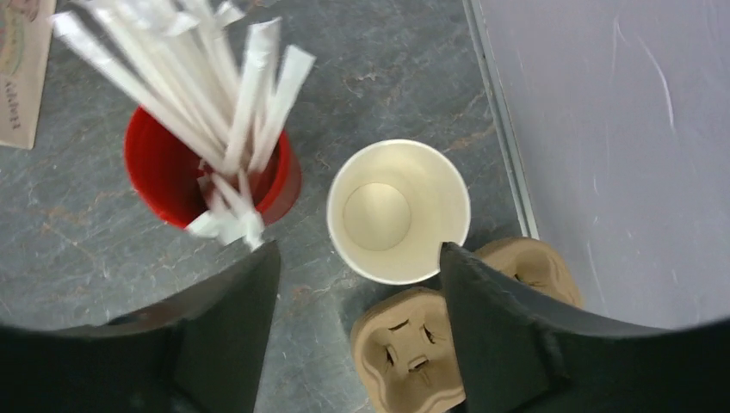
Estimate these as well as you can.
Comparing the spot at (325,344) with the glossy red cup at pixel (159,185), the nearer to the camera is the glossy red cup at pixel (159,185).
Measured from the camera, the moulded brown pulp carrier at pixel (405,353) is 36.7 cm away.
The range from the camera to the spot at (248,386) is 10.7 cm.
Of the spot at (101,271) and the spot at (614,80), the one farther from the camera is the spot at (101,271).
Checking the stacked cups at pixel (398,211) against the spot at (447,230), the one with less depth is the spot at (447,230).
